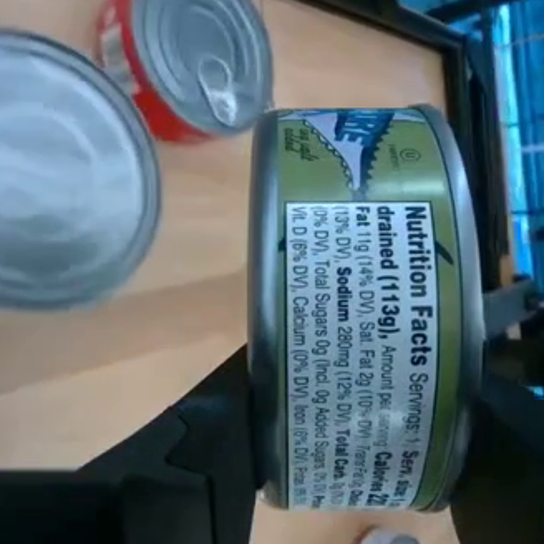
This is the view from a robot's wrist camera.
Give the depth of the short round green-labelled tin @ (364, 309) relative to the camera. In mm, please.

71 millimetres

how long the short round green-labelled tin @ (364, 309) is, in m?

0.063 metres

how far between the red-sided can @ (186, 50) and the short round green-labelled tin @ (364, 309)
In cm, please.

20.6 centimetres

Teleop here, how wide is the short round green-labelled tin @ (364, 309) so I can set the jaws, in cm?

3.2 centimetres

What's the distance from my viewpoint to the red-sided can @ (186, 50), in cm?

23.9 centimetres

